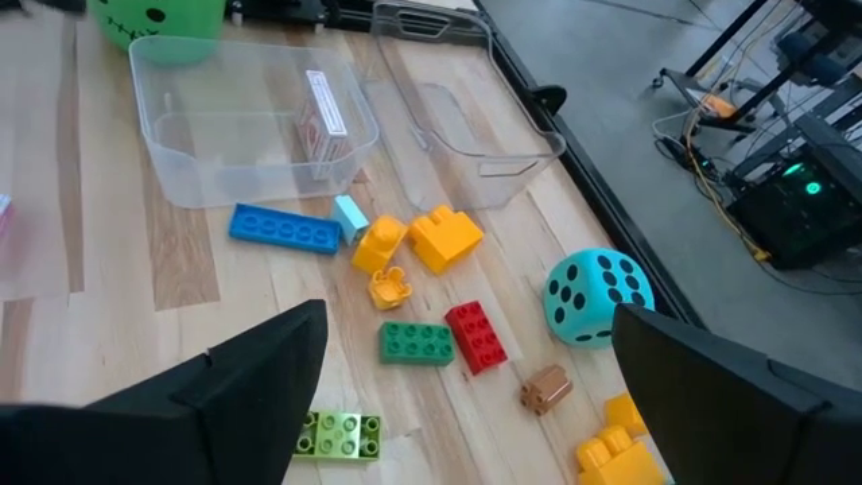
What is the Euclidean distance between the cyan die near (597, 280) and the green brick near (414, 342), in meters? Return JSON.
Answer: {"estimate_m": 0.191}
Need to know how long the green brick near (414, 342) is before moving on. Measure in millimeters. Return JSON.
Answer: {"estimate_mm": 66}
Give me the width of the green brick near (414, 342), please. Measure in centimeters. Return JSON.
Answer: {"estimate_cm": 3.5}
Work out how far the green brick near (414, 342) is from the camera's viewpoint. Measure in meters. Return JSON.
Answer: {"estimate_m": 0.384}
